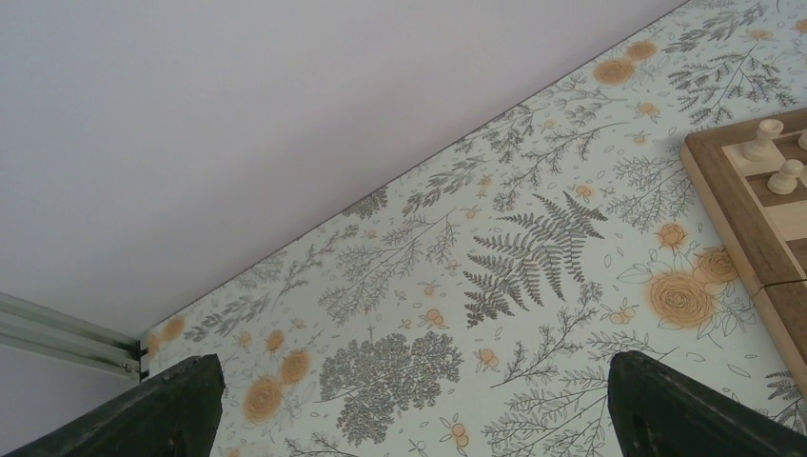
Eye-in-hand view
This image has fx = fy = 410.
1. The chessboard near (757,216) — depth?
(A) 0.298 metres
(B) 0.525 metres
A
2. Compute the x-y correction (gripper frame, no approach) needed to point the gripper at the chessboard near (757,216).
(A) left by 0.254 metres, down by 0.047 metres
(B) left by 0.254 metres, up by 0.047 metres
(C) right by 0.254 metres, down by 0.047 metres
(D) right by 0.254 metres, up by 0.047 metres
C
